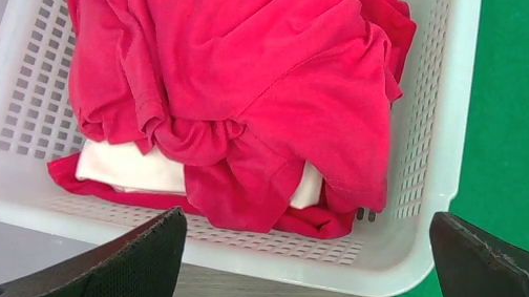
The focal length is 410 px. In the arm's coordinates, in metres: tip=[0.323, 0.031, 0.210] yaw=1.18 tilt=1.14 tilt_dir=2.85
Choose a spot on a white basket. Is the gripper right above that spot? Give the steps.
White basket: at (384, 259)
Where the gripper would land: (356, 245)
Offset right in the image ≈ 0.020 m
Offset up in the image ≈ -0.011 m
Image right, in the arm's axes = (cos(yaw), sin(yaw)) = (cos(1.18), sin(1.18)) = (0.381, 0.925)
Image up, in the arm's axes = (-sin(yaw), cos(yaw)) = (-0.925, 0.381)
Move = offset right × image right + offset up × image up = 0.020 × (0.381, 0.925) + (-0.011) × (-0.925, 0.381) = (0.018, 0.014) m
New position = tip + move = (0.323, 0.031) + (0.018, 0.014) = (0.341, 0.045) m
Length of the move = √(0.018² + 0.014²) = 0.023 m
Lined up (within 0.02 m)? 0.023 ≥ 0.02, so no
